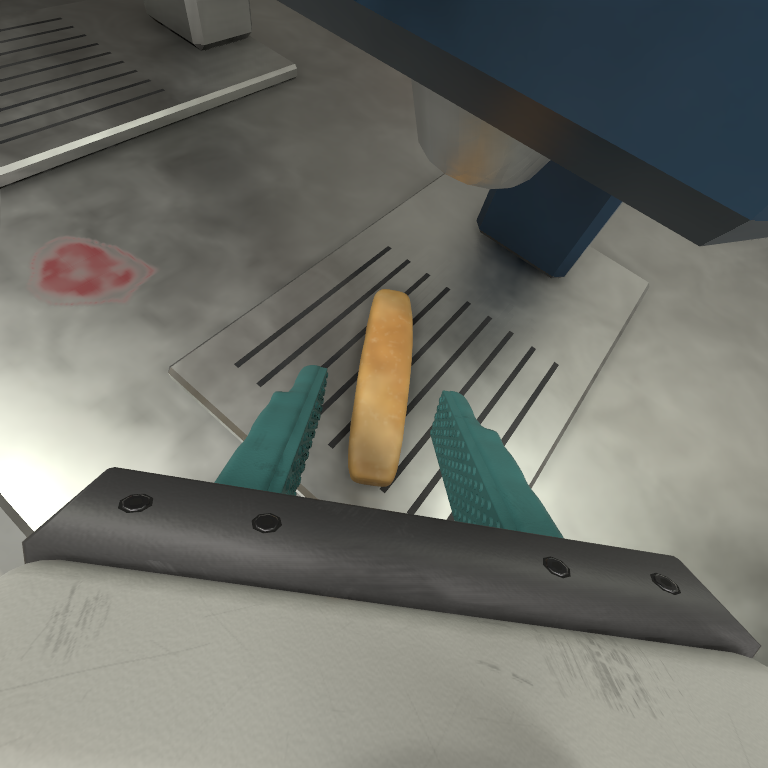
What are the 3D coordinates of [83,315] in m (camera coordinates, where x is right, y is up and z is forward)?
(-0.202, 0.046, 0.268)

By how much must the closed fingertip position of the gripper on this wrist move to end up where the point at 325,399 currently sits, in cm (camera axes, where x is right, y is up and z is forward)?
(-3.5, -0.1, 6.6)

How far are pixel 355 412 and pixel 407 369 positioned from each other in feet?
0.146

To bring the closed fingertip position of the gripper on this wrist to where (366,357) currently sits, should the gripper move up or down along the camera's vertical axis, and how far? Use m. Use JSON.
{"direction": "up", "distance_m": 0.025}

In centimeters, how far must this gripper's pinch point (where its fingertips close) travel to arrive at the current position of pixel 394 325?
9.4

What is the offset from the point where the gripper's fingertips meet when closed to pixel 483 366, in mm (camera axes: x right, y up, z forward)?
(72, 21, 98)

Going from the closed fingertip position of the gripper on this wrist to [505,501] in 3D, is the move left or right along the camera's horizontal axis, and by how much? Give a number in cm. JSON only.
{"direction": "right", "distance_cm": 3.4}

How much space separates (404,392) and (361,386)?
0.027 m

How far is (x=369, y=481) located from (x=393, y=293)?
0.134 m

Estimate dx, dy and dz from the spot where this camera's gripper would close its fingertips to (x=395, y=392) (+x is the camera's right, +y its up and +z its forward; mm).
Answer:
(8, 3, 56)

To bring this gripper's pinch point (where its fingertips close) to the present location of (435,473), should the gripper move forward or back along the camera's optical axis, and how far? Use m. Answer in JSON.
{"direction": "forward", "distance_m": 0.054}

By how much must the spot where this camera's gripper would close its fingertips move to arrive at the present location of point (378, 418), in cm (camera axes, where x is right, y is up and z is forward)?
(-0.2, -1.1, 4.6)

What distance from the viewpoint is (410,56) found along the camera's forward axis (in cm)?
7.6

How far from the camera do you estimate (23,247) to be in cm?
28.6

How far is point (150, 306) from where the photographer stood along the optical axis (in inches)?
11.00

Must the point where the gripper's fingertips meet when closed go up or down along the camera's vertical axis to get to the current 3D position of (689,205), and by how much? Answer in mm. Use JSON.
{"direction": "up", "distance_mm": 37}

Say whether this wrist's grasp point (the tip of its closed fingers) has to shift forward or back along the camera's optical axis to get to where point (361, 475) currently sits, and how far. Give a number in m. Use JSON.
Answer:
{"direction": "forward", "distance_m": 0.032}

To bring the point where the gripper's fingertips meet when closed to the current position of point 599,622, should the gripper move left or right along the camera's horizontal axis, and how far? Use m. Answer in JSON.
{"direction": "right", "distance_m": 0.034}

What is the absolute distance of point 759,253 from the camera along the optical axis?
1.437 ft

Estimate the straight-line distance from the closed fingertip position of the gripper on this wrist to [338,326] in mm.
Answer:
111
